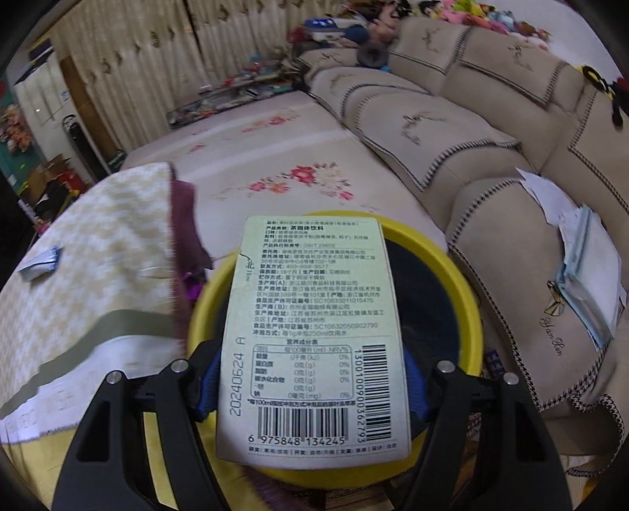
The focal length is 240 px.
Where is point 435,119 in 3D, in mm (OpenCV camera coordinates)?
(459, -514, 706)

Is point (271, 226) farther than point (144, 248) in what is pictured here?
No

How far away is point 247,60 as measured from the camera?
1.789 metres

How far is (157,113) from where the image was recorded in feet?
5.761

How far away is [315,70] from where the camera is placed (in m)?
1.359

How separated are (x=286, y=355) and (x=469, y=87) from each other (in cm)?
141.9

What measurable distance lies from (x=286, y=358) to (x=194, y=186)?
35.1cm

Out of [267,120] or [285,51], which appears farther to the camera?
[285,51]

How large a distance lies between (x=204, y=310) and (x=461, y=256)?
705 mm

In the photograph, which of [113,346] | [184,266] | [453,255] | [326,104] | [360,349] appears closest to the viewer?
[360,349]

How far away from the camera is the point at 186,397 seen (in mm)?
63

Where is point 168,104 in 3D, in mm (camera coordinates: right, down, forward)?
(-1459, -1553, 1760)

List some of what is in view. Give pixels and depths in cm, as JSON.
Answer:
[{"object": "yellow-rimmed trash bin", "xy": [468, 291], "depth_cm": 16.7}, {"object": "pale green drink packet", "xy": [311, 315], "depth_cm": 10.1}, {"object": "beige sofa", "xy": [452, 130], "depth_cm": 65.4}, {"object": "floral bed cover", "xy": [275, 157], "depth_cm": 114.9}]

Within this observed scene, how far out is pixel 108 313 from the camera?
13.0 centimetres

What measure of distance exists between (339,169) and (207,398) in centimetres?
107.1

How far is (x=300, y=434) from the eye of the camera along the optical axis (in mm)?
70

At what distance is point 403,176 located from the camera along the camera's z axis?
2.849 ft

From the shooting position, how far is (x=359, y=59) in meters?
1.291
